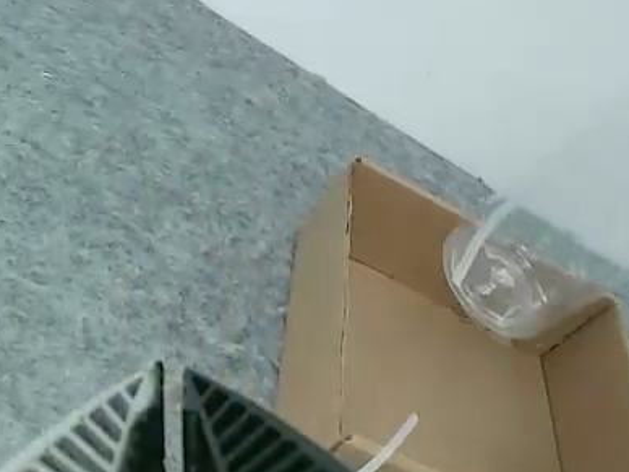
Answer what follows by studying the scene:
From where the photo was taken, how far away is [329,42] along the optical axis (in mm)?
527

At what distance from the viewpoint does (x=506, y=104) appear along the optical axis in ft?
1.795

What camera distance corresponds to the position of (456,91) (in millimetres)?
543

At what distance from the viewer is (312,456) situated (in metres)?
0.104

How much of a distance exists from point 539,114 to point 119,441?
1.630 feet

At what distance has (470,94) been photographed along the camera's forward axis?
54.3 centimetres

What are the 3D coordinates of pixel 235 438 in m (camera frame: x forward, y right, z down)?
(0.112, -0.012, 0.031)

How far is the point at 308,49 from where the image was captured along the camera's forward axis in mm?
527

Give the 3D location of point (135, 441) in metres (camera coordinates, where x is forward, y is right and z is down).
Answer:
(0.109, -0.027, 0.031)

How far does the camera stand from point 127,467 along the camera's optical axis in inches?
4.03

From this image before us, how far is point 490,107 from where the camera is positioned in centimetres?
54.7
